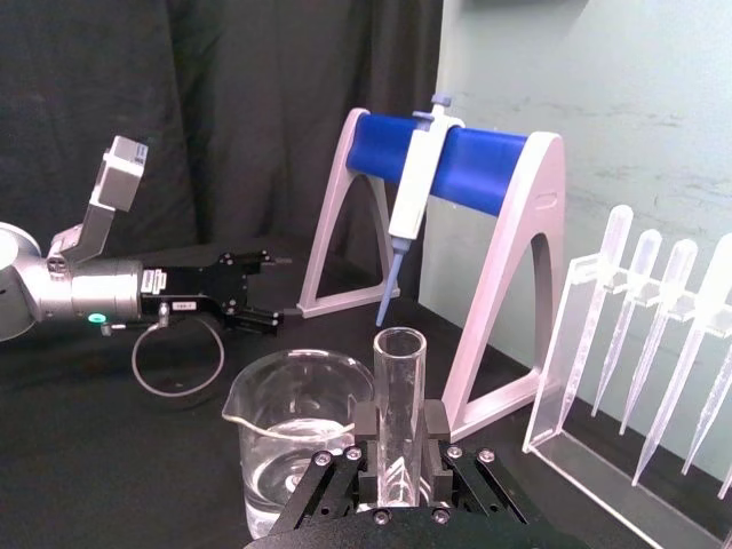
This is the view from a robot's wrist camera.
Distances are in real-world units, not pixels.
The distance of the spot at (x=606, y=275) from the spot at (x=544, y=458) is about 18.2 cm.
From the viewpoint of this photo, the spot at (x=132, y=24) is 67.4 cm away.
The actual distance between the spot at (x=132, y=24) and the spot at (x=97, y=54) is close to 6.8 cm.
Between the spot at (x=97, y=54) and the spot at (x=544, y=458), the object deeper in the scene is the spot at (x=97, y=54).
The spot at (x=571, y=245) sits 77.7 cm from the camera.
